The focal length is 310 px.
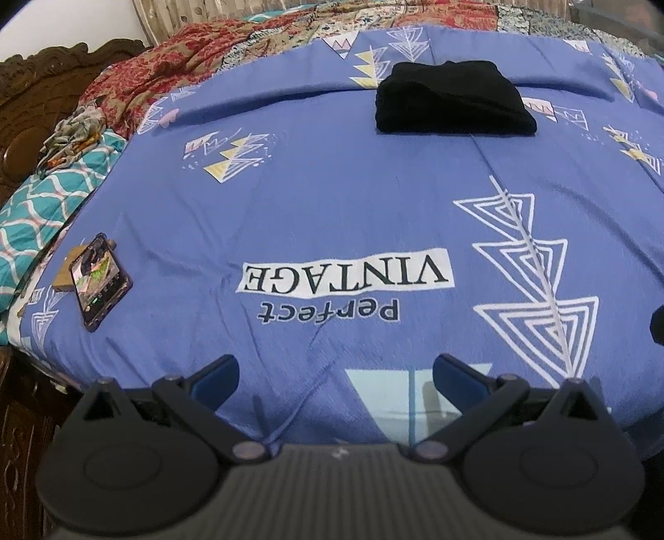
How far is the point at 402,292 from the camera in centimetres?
20.7

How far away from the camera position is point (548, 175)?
251 mm

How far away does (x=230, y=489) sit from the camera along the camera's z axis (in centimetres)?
4.6

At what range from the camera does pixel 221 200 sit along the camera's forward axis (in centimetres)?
32.6

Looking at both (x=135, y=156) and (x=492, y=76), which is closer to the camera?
(x=492, y=76)

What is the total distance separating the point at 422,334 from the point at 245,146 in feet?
1.245

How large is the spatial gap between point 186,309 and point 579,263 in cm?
31.8

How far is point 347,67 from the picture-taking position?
0.491m

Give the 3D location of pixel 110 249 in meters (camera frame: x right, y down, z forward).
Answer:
(-0.290, -0.048, 0.310)

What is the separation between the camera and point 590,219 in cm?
20.7

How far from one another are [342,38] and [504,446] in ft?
2.351

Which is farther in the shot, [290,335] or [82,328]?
[82,328]

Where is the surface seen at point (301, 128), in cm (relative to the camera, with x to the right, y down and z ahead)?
(-5.7, -23.4, 41.3)

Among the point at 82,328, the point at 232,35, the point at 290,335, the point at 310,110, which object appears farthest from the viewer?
the point at 232,35

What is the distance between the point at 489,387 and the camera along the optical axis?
0.095 metres

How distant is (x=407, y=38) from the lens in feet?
1.521

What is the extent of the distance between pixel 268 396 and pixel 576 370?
0.636 feet

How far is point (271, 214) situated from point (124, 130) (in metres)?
0.719

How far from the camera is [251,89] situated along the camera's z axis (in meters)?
0.526

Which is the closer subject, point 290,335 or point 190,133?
point 290,335

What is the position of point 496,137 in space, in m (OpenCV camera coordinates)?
(0.191, -0.182, 0.310)

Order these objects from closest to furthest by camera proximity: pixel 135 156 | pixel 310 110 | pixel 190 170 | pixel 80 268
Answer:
1. pixel 80 268
2. pixel 190 170
3. pixel 310 110
4. pixel 135 156

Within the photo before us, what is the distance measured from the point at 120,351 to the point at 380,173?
30.4cm
